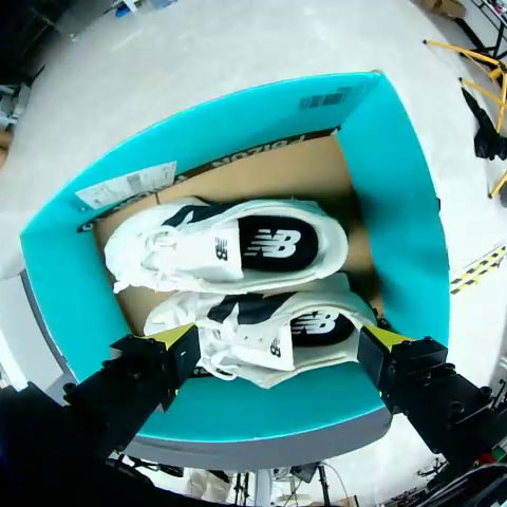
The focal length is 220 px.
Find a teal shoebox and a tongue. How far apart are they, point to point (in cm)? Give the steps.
Teal shoebox: at (348, 118), depth ≈ 20.2 cm
Tongue: at (209, 254), depth ≈ 19.2 cm
Difference in the image plane ≈ 19.7 cm
Depth difference = 20.2 − 19.2 = 1.0 cm
Total distance = √(difference in the image plane² + depth difference²) = √(19.7² + 1.0²) = 19.7 cm
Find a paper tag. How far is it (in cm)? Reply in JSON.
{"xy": [117, 189], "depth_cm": 18.2}
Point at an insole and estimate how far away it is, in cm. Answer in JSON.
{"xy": [275, 243], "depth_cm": 23.7}
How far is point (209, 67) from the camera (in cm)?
24.6
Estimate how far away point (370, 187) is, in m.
0.22
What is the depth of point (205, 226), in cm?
19.1
